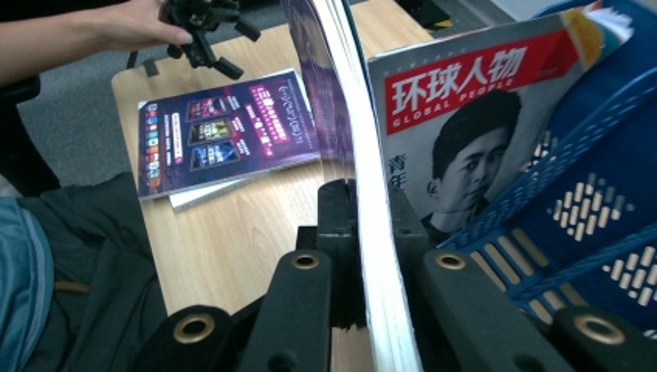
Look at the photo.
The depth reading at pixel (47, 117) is 136.9 cm.
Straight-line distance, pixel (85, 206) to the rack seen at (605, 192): 68.9 cm.
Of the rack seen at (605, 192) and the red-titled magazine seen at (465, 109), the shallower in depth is the red-titled magazine.
